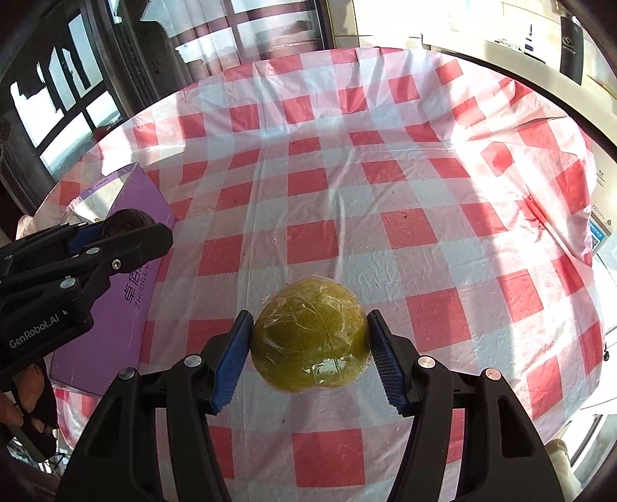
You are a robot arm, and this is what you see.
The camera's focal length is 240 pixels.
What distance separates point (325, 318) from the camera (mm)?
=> 96 mm
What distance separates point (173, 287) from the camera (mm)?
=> 262 mm
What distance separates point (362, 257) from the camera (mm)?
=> 242 mm
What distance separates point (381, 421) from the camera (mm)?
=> 151 mm
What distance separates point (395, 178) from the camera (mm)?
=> 305 mm
